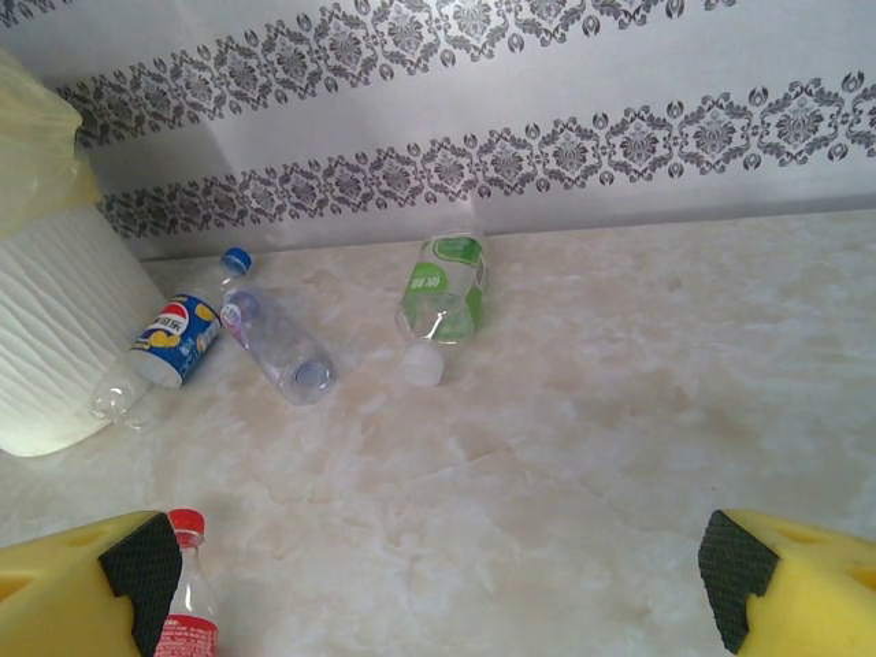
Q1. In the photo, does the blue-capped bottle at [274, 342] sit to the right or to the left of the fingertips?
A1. Left.

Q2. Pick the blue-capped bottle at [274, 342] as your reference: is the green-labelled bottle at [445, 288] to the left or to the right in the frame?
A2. Right.

